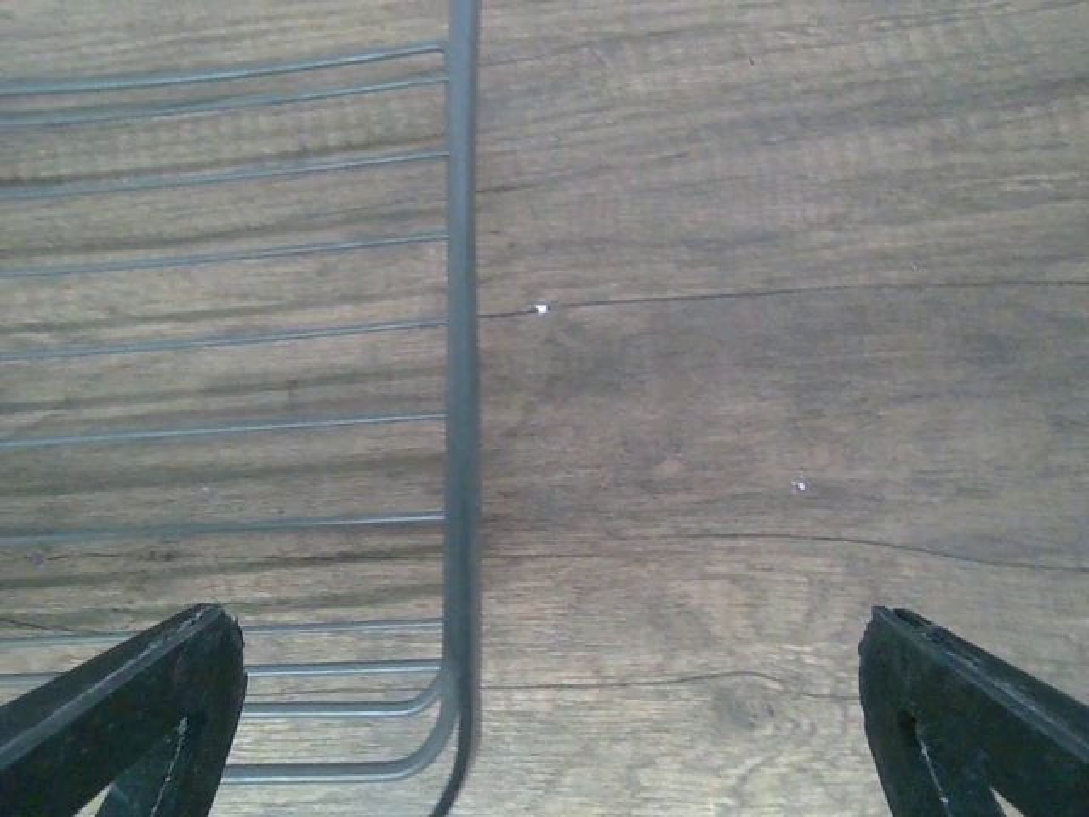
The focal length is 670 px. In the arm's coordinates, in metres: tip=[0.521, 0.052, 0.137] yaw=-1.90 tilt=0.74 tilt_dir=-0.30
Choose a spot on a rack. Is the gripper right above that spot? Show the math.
Rack: at (39, 109)
Going straight down, the gripper lands at: (561, 630)
Gap right in the picture ≈ -0.208 m
Gap up in the picture ≈ 0.196 m
Picture right, in the arm's axes = (cos(yaw), sin(yaw)) = (cos(-1.90), sin(-1.90)) = (-0.323, -0.946)
Picture up, in the arm's axes = (-sin(yaw), cos(yaw)) = (0.946, -0.323)
Move = gap right × picture right + gap up × picture up = -0.208 × (-0.323, -0.946) + 0.196 × (0.946, -0.323) = (0.253, 0.133) m
New position = tip + move = (0.521, 0.052) + (0.253, 0.133) = (0.774, 0.185) m
Length of the move = √(0.253² + 0.133²) = 0.286 m
Lined up (within 0.02 m)? 0.286 ≥ 0.02, so no
